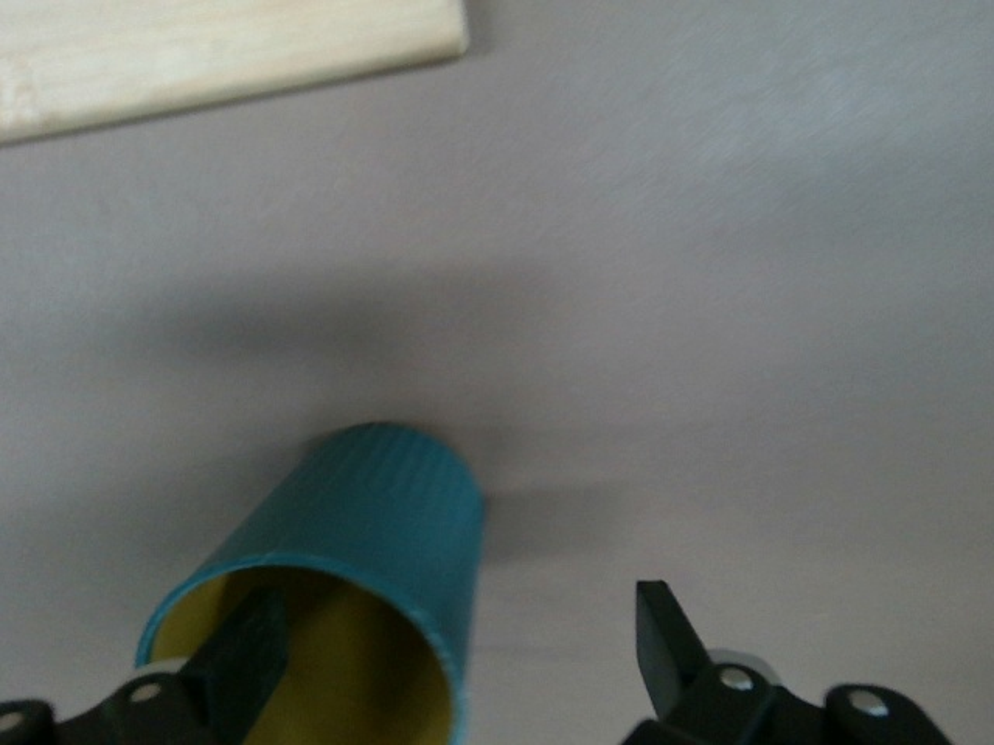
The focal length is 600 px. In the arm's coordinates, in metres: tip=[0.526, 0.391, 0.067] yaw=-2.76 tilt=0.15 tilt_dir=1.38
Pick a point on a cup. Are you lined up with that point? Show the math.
Cup: at (389, 512)
Spot straight below the gripper: (461, 593)
Offset right in the image ≈ -0.019 m
Offset up in the image ≈ 0.022 m
Image right, in the arm's axes = (cos(yaw), sin(yaw)) = (cos(-2.76), sin(-2.76)) = (-0.928, -0.372)
Image up, in the arm's axes = (-sin(yaw), cos(yaw)) = (0.372, -0.928)
Move = offset right · image right + offset up · image up = -0.019 · (-0.928, -0.372) + 0.022 · (0.372, -0.928) = (0.026, -0.013) m
New position = tip + move = (0.526, 0.391) + (0.026, -0.013) = (0.552, 0.378) m
Length of the move = √(0.026² + (-0.013)²) = 0.029 m
Lined up (within 0.02 m)? 0.029 ≥ 0.02, so no
